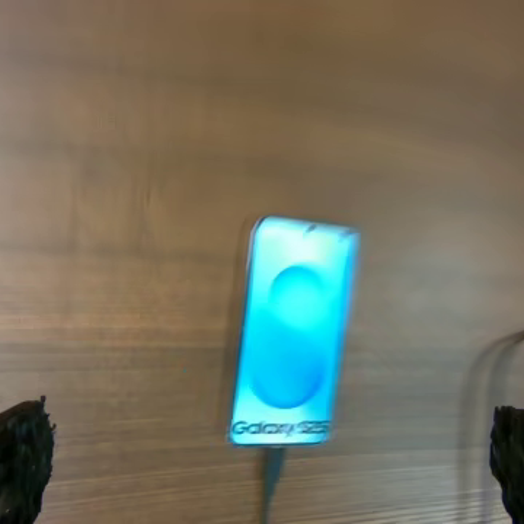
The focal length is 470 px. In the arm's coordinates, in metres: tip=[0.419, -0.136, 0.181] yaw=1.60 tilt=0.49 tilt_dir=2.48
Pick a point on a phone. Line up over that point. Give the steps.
Phone: at (303, 252)
Spot straight below the gripper: (171, 291)
Error right in the image ≈ 0.081 m
Error up in the image ≈ 0.024 m
Image right, in the arm's axes = (cos(yaw), sin(yaw)) = (cos(1.60), sin(1.60)) = (-0.029, 1.000)
Image up, in the arm's axes = (-sin(yaw), cos(yaw)) = (-1.000, -0.029)
Move = error right · image right + error up · image up = 0.081 · (-0.029, 1.000) + 0.024 · (-1.000, -0.029) = (-0.026, 0.080) m
Goal = tip + move = (0.419, -0.136) + (-0.026, 0.080) = (0.393, -0.056) m
Distance to move = √((-0.026)² + 0.080²) = 0.084 m
Lined up already (within 0.02 m)? 0.084 ≥ 0.02, so no
